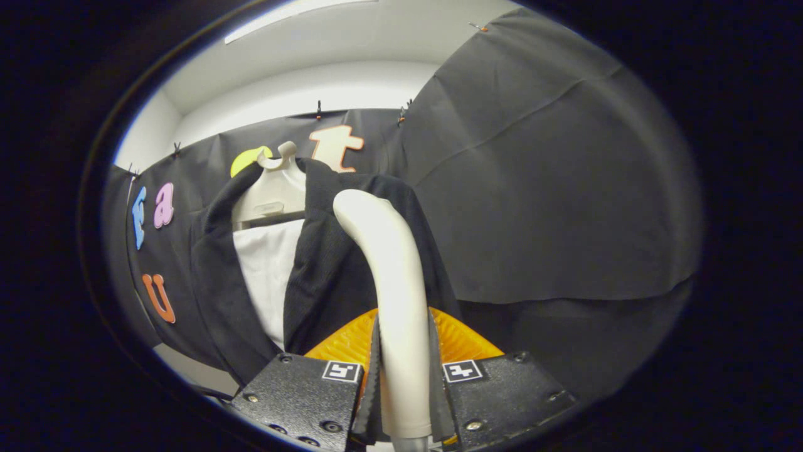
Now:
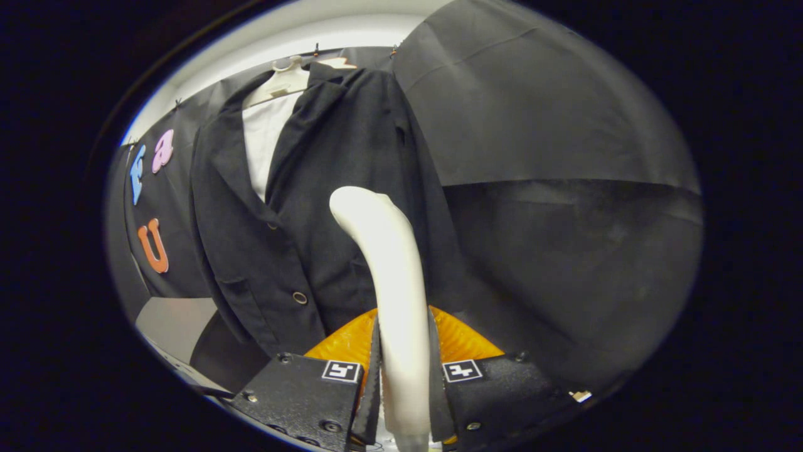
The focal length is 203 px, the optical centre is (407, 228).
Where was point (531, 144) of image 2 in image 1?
[563, 265]
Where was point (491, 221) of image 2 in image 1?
[512, 332]
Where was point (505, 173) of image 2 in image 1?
[531, 293]
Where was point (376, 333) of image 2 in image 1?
on the gripper
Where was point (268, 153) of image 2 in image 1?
[273, 308]
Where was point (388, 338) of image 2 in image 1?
on the gripper
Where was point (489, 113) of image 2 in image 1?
[519, 224]
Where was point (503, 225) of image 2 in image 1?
[524, 335]
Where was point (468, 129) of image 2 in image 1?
[493, 241]
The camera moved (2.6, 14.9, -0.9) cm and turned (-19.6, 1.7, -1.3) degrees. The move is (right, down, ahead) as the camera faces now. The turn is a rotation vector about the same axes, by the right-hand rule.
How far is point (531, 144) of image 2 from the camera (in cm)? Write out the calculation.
Match in image 1: (563, 265)
Lens distortion: too large to triangulate
Depth by eye ≈ 26.7 cm
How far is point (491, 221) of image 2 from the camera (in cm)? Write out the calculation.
Match in image 1: (512, 332)
Lens distortion: too large to triangulate
Depth by eye ≈ 41.6 cm
